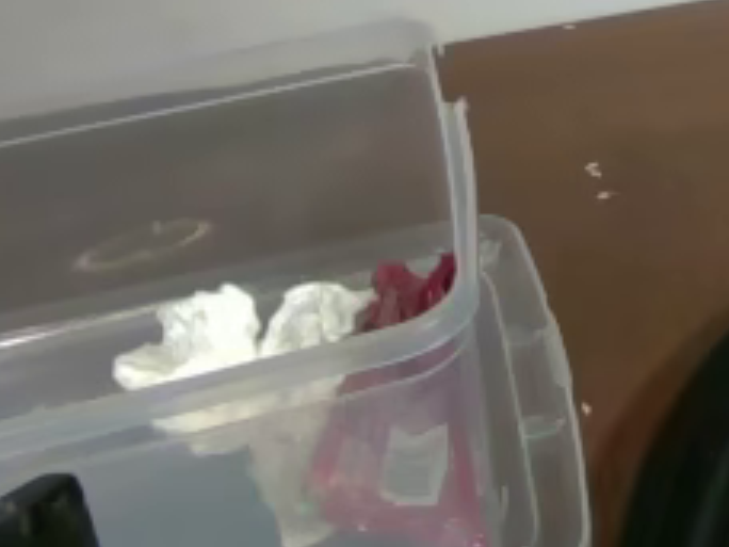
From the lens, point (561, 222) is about 43.8 centimetres away.
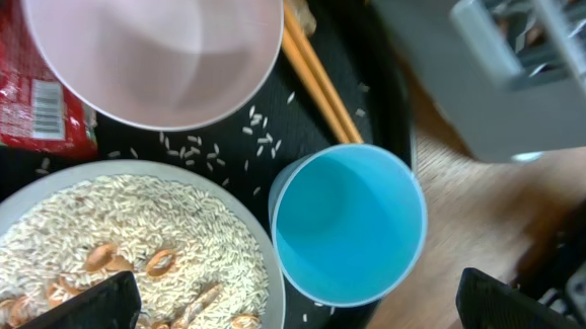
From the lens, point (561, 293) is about 26.4 centimetres away.
